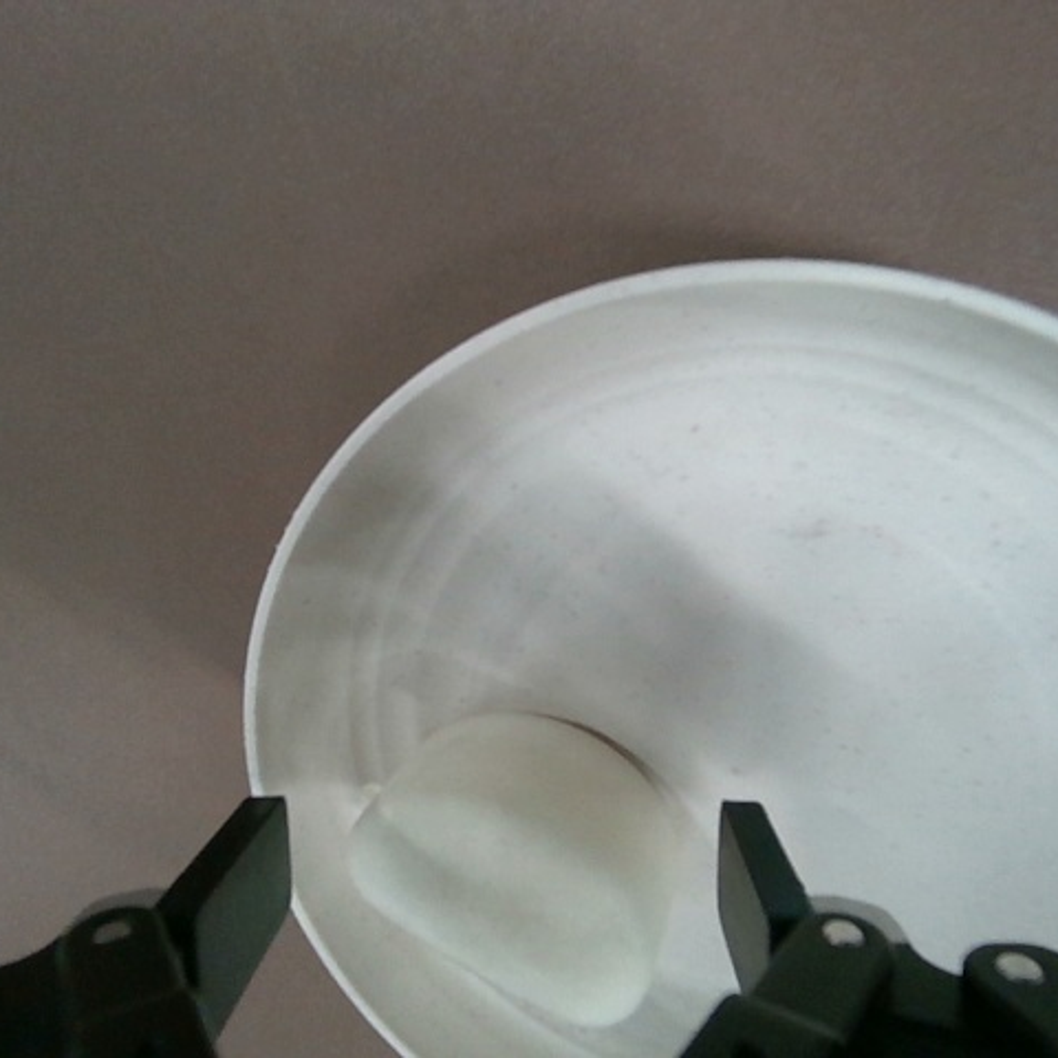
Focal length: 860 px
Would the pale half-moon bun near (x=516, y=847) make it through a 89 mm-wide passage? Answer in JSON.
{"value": true}
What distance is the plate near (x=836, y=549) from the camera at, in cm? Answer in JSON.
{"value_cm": 15.5}
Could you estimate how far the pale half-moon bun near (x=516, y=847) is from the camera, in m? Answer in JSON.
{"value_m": 0.160}
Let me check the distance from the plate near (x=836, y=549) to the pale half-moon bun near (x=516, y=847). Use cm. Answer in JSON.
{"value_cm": 8.1}
